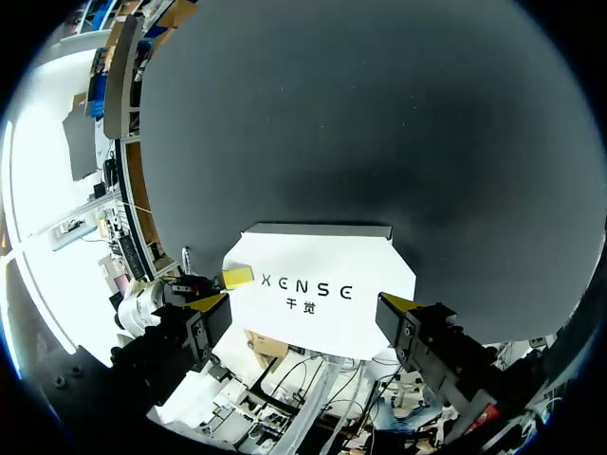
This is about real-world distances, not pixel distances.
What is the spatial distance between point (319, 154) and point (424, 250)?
16.9 cm

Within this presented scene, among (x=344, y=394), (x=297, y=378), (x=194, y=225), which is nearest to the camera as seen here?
(x=194, y=225)

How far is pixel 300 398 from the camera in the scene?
2299 mm

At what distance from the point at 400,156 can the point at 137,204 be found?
56.86 inches

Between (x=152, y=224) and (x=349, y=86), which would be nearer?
(x=349, y=86)

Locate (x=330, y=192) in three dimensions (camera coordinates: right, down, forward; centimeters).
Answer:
(3.0, -4.2, 23.6)

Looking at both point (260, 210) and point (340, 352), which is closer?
point (340, 352)

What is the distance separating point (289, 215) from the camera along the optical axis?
0.897 feet

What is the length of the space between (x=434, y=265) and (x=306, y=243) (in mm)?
160

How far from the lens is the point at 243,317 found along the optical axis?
24.8 cm

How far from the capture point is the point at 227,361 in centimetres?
322.3

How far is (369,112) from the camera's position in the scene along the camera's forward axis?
180 mm

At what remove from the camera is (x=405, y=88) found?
0.497 ft

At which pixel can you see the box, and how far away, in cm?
[318,285], 21.5 cm

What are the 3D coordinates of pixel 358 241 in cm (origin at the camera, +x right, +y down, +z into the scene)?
(5.5, 1.4, 20.2)

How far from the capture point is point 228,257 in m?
0.273

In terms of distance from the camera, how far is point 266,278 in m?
0.241

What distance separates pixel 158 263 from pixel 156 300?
49.54 inches
